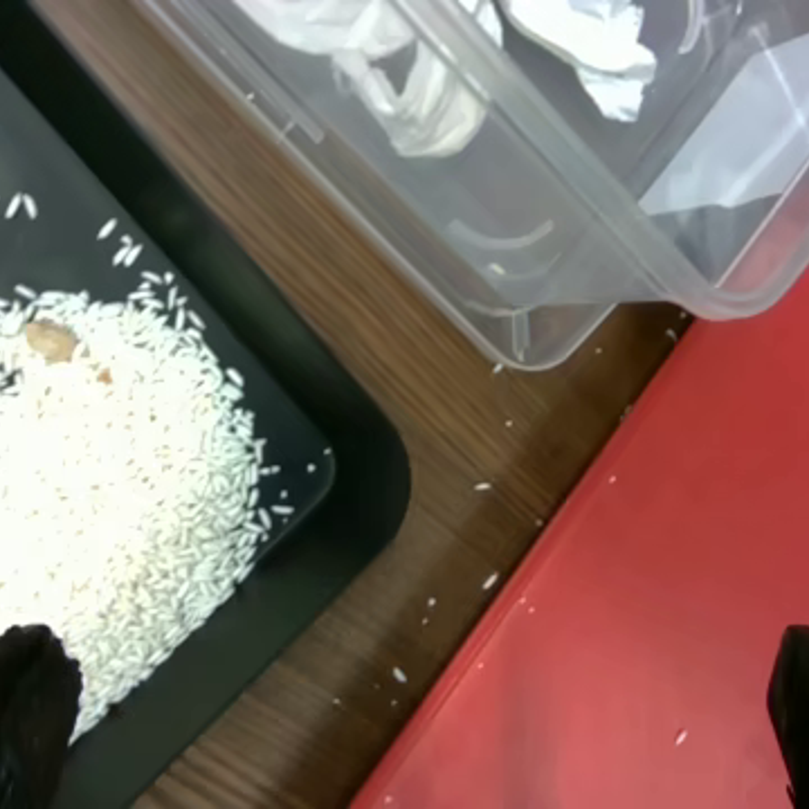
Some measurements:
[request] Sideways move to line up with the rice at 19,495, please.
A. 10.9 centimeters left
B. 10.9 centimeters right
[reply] A
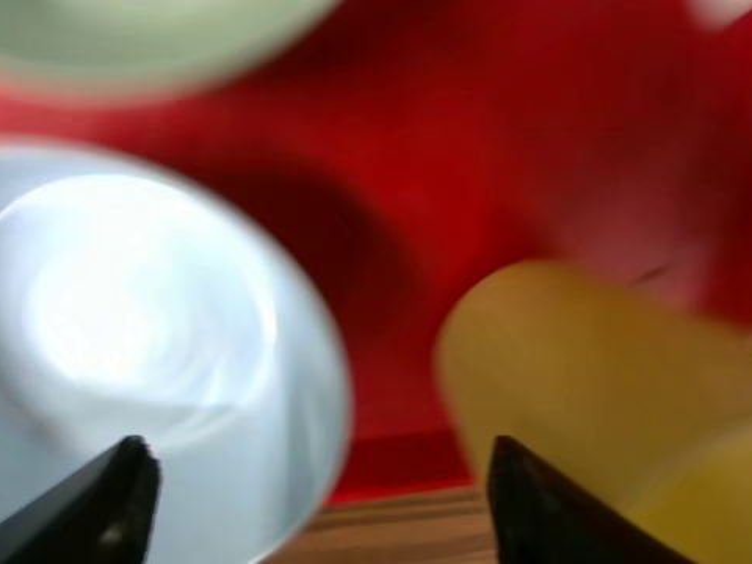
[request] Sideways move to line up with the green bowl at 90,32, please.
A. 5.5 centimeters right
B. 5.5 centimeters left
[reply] B
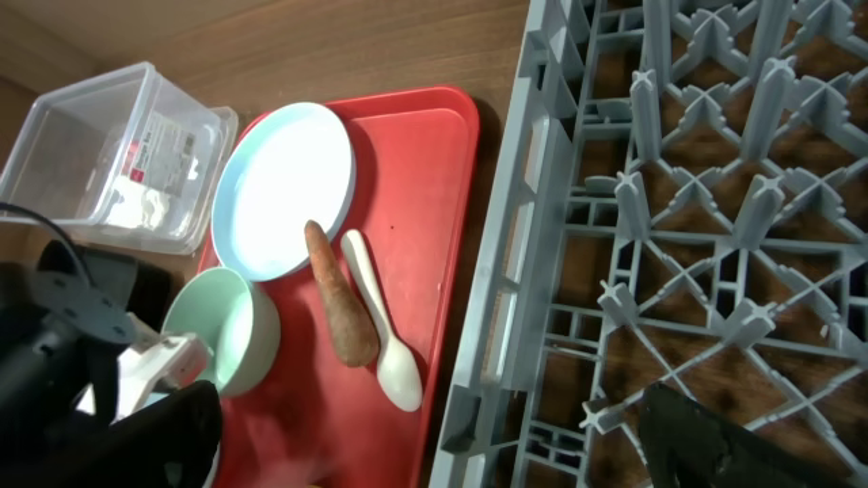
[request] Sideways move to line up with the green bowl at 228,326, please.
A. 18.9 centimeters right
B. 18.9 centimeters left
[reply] B
